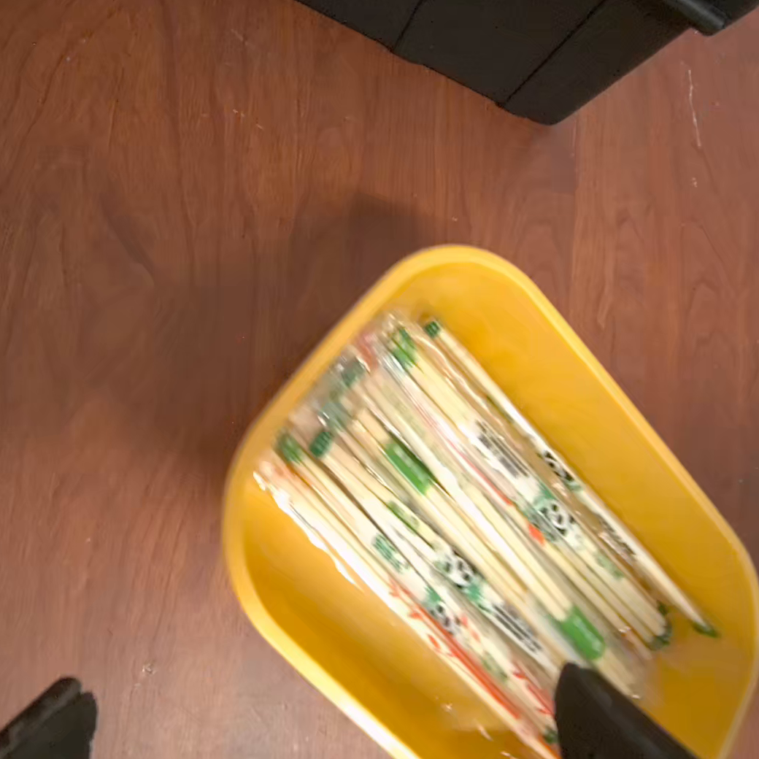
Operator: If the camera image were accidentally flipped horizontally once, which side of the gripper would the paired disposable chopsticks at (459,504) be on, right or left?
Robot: left
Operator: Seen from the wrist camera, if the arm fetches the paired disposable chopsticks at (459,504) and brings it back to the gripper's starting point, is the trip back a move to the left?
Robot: yes
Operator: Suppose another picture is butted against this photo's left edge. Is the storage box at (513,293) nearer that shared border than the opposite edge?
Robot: no
